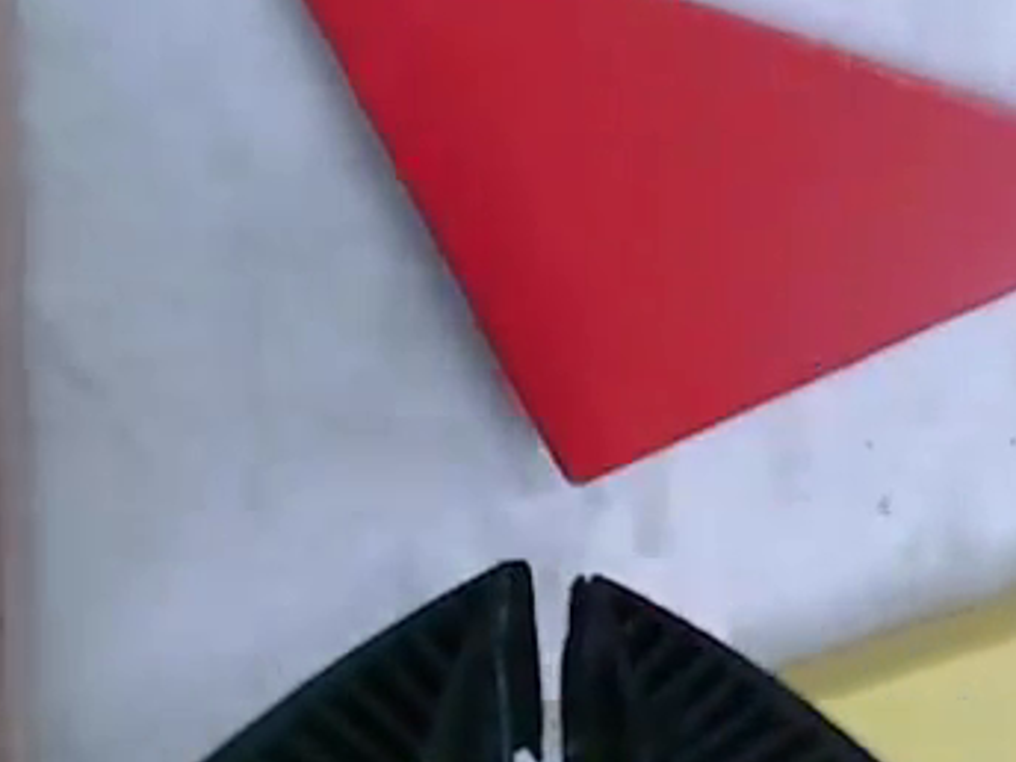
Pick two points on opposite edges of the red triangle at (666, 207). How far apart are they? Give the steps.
True span ≈ 4.7 cm
Opposite edges: (575, 483), (732, 12)
Span in the image = √((732 − 575)² + (483 − 12)²) = 496 px
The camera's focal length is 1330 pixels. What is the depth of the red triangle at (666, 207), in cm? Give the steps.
Distance = focal length × true span ÷ span in the image = 1330 × 4.7 ÷ 496 = 12.6 cm
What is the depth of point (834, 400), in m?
0.137
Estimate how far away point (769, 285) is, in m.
0.125
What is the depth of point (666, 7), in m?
0.119
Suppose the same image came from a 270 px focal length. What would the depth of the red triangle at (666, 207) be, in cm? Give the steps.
Distance = focal length × true span ÷ span in the image = 270 × 4.7 ÷ 496 = 2.6 cm
